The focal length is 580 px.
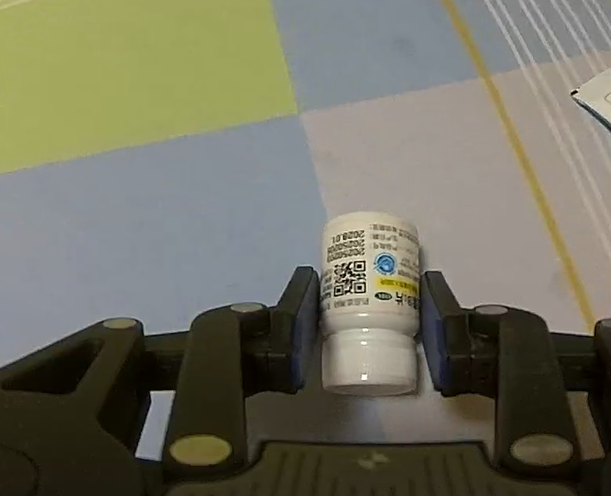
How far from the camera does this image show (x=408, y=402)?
16.5 cm

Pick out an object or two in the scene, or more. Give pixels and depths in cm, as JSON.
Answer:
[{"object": "bottle", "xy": [367, 298], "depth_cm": 14.4}]

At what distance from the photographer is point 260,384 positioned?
11.1 cm

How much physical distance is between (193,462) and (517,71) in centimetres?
19.0

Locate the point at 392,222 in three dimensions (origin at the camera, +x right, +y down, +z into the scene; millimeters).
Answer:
(23, -7, 152)

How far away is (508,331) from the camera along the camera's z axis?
99 millimetres

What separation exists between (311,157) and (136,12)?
0.108m

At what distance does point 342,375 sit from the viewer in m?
0.143

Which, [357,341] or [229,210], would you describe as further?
[229,210]

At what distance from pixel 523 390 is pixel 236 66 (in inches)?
6.82

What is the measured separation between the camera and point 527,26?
21.1 centimetres

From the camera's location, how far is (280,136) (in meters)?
0.201

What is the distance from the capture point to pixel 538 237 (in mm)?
179

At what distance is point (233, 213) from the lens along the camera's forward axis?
0.627 feet

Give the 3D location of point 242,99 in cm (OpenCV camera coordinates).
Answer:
(-2.4, -5.4, 20.8)

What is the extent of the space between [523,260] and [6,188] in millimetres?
187

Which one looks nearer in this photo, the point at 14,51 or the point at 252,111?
the point at 252,111

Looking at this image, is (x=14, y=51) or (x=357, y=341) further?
(x=14, y=51)
